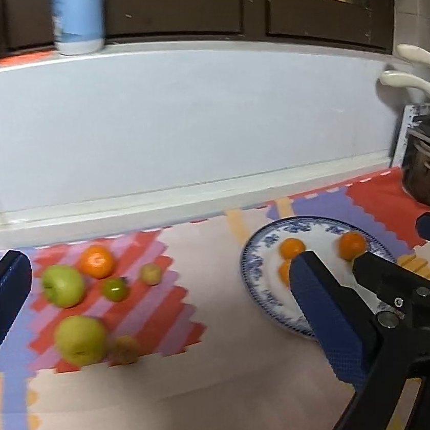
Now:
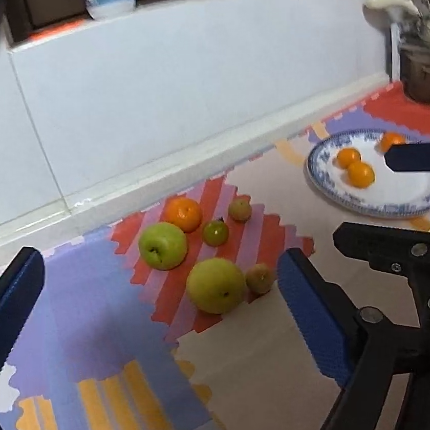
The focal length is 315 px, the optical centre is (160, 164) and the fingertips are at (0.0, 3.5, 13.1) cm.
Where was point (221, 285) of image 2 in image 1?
[78, 345]
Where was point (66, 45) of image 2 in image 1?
[23, 77]
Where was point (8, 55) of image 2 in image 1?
out of view
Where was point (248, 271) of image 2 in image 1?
[112, 341]
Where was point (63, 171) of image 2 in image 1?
[5, 190]
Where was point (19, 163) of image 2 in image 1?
out of view
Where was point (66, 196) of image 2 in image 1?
[4, 211]
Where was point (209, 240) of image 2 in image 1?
[107, 294]
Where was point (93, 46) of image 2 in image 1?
[47, 83]
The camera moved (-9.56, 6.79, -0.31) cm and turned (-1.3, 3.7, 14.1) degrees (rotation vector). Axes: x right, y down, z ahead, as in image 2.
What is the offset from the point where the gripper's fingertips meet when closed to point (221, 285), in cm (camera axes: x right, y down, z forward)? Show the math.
In image 1: (78, 345)
Lens distortion: too large to triangulate
Depth ≈ 23.7 cm
Right of the camera ≈ 4.9 cm
Down from the camera ≈ 9.8 cm
Offset = (right, down, depth) - fingertips = (4.9, 9.8, 23.7) - (0.0, 3.5, 13.1) = (4.9, 6.3, 10.6) cm
Would the fingertips close on that exact spot? no
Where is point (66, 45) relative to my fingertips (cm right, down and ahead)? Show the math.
In image 1: (23, 77)
Lens distortion: too large to triangulate
Depth ≈ 31.2 cm
Right of the camera ≈ -10.1 cm
Down from the camera ≈ -12.8 cm
Offset = (right, down, depth) - fingertips = (-10.1, -12.8, 31.2) - (0.0, 3.5, 13.1) = (-10.1, -16.3, 18.1) cm
Would the fingertips close on that exact spot? no
